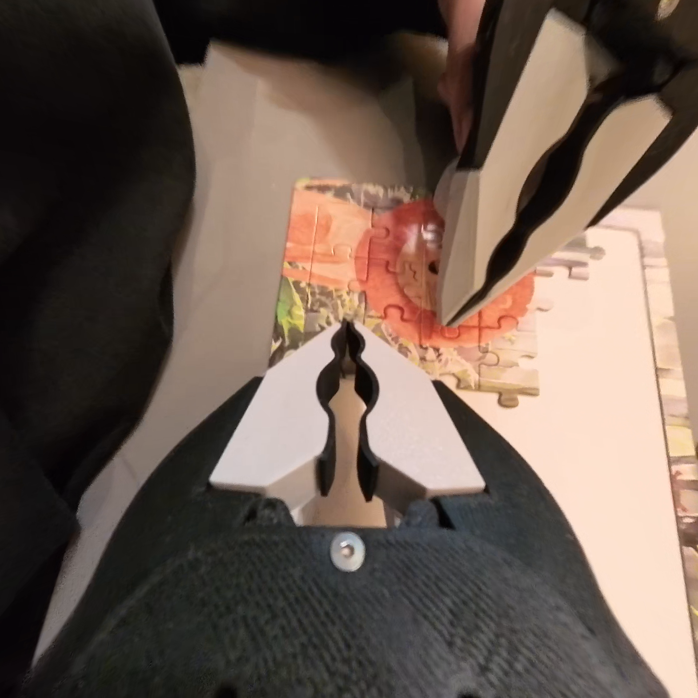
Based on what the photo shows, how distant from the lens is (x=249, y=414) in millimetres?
82

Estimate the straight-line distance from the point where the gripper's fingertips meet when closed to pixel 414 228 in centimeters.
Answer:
7.0

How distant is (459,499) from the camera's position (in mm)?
62

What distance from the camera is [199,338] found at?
0.16 metres

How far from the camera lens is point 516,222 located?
0.401 ft

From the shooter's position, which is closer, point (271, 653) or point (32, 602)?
point (271, 653)

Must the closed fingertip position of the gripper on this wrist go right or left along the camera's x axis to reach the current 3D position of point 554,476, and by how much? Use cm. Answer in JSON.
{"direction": "right", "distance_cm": 10.0}

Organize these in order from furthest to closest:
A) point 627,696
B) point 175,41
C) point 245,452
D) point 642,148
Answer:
point 175,41 → point 642,148 → point 245,452 → point 627,696

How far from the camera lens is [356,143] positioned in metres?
0.18

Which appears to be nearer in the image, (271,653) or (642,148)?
(271,653)

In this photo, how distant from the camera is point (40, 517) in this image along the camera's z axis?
0.11 m

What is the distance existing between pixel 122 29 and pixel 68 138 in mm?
47

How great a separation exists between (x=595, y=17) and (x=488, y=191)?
5.0cm

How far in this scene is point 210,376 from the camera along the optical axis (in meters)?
0.15

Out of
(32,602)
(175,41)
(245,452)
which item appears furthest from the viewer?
(175,41)

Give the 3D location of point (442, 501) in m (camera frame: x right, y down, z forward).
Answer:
(0.020, 0.032, 0.062)

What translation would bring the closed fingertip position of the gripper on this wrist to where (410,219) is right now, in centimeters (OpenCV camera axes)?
(3.6, -6.1, 1.9)

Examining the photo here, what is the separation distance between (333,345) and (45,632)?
0.18 m

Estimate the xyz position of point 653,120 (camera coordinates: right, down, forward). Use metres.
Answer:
(0.106, -0.079, 0.102)

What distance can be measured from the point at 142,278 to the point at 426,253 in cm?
14.5

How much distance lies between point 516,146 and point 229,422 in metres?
0.13

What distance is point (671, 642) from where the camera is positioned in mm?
128

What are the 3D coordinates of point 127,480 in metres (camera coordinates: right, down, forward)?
(-0.106, 0.063, 0.140)

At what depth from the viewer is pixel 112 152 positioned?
0.416ft

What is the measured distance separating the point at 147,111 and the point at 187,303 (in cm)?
8.9

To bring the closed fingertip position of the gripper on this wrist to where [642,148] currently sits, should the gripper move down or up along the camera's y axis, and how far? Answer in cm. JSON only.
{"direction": "up", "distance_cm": 5.8}
